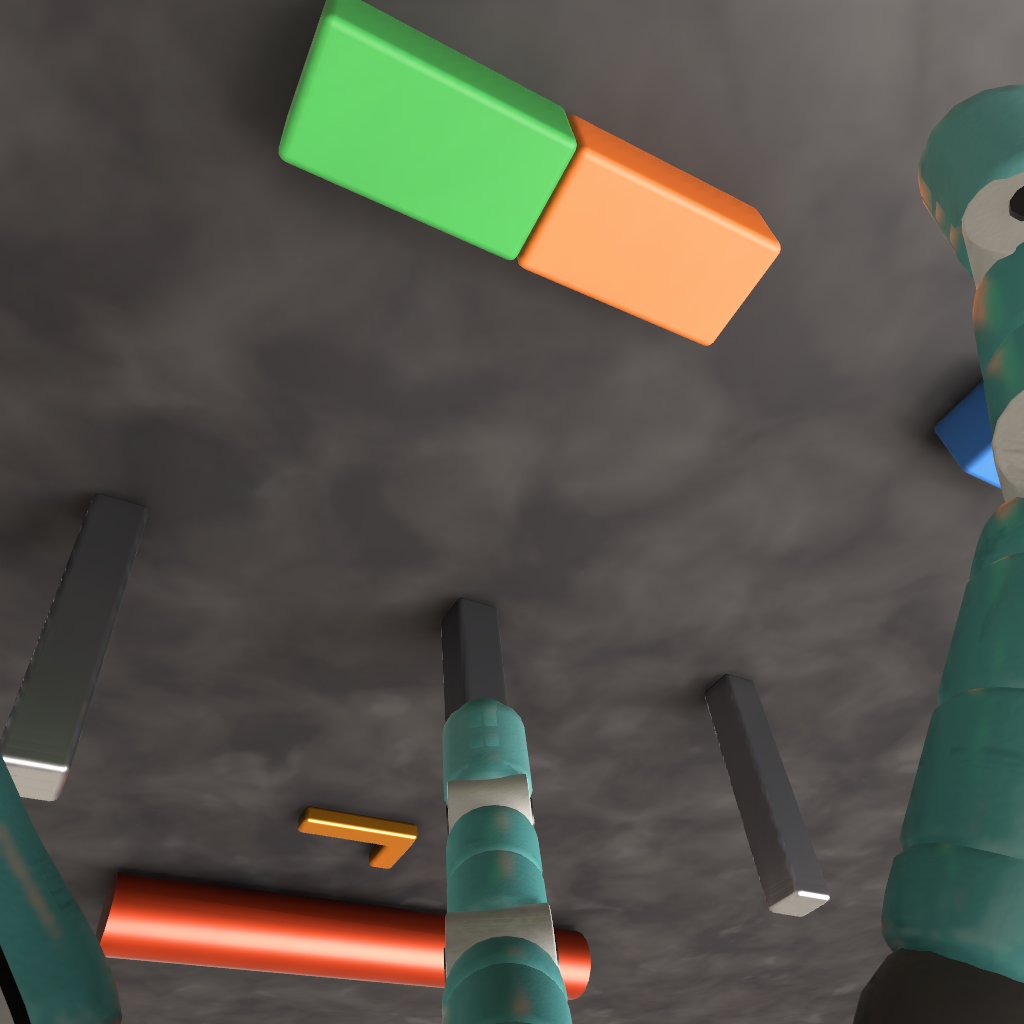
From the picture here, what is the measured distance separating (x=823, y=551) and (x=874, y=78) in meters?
0.159

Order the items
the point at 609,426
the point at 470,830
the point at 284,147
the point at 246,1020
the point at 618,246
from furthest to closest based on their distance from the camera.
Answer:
1. the point at 246,1020
2. the point at 609,426
3. the point at 618,246
4. the point at 284,147
5. the point at 470,830

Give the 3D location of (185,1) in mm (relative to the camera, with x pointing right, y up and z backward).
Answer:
(-65, 102, -175)

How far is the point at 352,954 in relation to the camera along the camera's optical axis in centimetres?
43.9

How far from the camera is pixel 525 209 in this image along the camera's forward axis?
0.618 ft

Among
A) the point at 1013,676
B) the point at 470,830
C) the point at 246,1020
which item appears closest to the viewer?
the point at 1013,676

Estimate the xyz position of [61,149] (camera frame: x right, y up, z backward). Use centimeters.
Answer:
(-9.9, 8.0, -19.2)

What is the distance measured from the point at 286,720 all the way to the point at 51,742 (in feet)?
0.491

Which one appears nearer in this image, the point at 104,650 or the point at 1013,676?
the point at 1013,676

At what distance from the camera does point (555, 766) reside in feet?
1.281

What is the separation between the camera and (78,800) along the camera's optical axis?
373mm

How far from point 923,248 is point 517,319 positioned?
108 mm

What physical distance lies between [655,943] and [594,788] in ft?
0.678

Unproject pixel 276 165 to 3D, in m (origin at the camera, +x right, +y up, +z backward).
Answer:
(-0.054, 0.079, -0.199)

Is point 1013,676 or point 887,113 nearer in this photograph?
point 1013,676

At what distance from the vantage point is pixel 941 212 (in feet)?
0.300

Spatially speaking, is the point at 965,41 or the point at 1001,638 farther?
the point at 965,41

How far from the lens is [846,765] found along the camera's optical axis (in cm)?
41.5

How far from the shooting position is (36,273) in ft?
0.692

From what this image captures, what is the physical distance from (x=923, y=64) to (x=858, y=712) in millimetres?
272

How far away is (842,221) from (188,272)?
164 millimetres

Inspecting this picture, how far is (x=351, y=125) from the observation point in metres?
0.173

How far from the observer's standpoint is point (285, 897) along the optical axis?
441 mm
